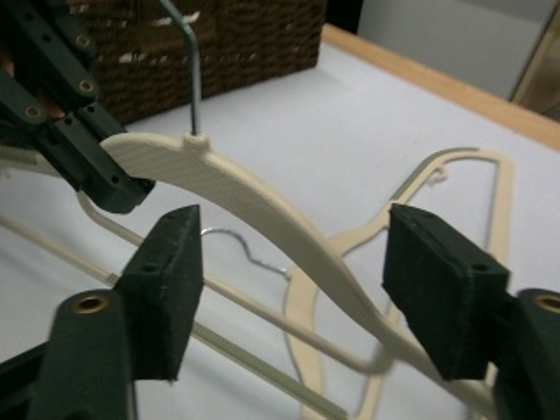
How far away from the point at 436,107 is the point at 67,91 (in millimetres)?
380

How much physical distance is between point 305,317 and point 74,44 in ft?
0.611

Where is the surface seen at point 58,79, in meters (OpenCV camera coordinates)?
(-0.090, -0.053, 0.150)

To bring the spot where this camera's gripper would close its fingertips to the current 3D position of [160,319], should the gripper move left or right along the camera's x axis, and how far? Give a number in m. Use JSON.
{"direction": "left", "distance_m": 0.026}

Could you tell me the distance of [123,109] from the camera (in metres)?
0.367

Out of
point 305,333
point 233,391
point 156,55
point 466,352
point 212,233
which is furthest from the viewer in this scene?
point 156,55

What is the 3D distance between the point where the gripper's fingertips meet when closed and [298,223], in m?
0.005

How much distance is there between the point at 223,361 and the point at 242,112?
0.890ft

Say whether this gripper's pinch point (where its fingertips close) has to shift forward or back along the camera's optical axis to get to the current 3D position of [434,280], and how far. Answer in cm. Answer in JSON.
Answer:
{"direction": "back", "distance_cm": 2.9}

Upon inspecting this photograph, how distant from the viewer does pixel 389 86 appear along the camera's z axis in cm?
45.8

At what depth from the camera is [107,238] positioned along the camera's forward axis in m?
0.277

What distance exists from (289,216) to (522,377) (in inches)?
2.67

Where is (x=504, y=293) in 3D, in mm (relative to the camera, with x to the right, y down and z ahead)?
(43, 16, 75)

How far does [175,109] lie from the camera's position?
0.409 meters

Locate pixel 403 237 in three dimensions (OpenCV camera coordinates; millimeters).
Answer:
(31, 7, 96)

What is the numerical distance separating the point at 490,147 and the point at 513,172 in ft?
0.123

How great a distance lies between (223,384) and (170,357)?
0.149 meters

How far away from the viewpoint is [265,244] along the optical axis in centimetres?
27.8

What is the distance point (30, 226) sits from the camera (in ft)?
0.929

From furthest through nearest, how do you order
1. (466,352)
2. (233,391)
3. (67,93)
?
(233,391) > (67,93) > (466,352)

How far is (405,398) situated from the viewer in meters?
0.204

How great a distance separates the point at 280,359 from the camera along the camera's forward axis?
21.7cm

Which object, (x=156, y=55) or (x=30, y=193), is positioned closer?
(x=30, y=193)

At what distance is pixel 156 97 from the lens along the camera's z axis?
1.253 ft

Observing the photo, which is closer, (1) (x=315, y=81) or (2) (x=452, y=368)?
(2) (x=452, y=368)

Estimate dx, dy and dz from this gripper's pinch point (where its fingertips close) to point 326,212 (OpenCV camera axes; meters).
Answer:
(0.033, -0.004, 0.190)

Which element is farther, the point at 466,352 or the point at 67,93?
the point at 67,93
